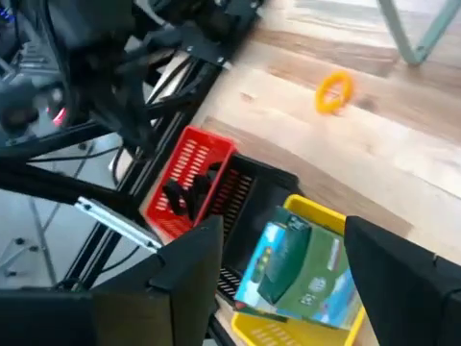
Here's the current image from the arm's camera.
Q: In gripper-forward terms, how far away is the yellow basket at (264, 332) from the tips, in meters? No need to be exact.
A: 0.15 m
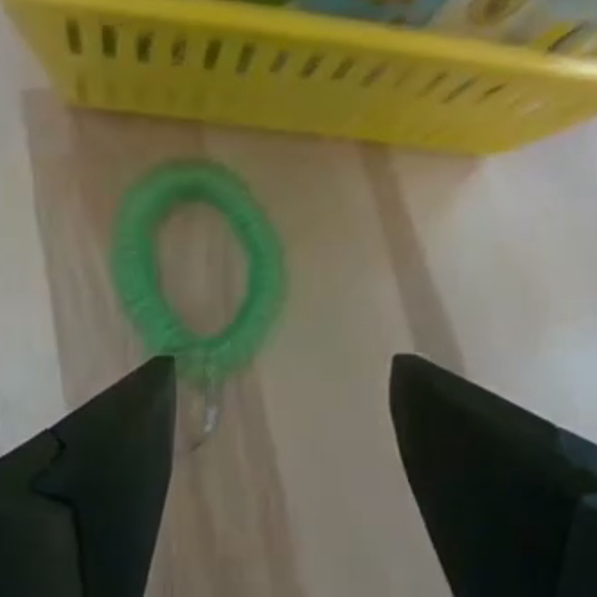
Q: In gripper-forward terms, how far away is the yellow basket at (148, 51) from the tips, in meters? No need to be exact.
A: 0.04 m
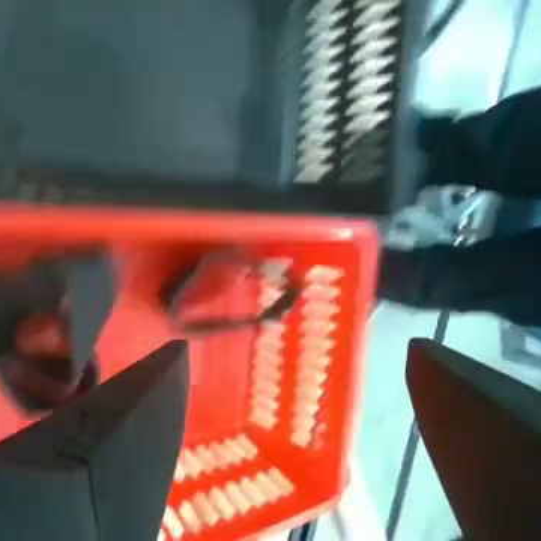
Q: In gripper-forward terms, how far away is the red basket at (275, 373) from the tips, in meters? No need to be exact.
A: 0.09 m
